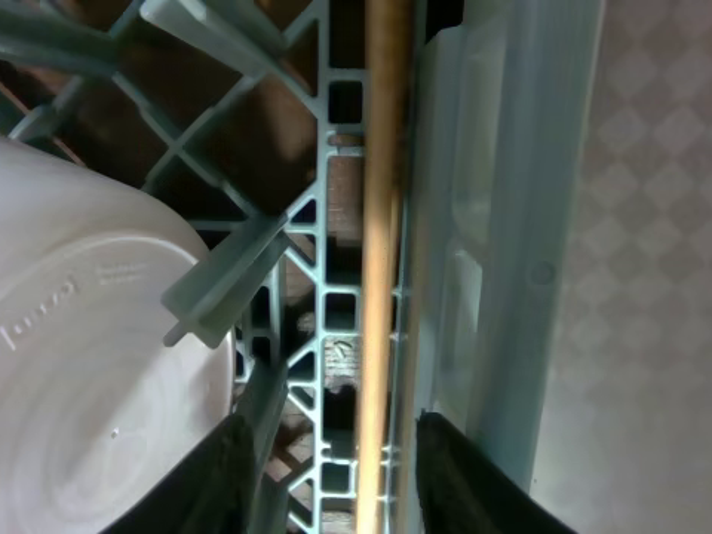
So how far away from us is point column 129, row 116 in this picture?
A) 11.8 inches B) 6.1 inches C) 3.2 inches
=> B
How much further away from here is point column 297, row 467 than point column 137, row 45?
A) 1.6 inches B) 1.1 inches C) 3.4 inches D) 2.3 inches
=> A
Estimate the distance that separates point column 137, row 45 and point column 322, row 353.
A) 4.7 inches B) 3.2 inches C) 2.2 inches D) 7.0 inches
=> A
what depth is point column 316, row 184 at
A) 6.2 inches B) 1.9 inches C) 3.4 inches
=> A
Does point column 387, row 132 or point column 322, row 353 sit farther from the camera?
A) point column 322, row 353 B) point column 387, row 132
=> A
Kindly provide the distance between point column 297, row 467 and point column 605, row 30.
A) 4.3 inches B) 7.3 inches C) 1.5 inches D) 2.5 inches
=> B
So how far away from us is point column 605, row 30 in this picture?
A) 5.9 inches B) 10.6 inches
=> A
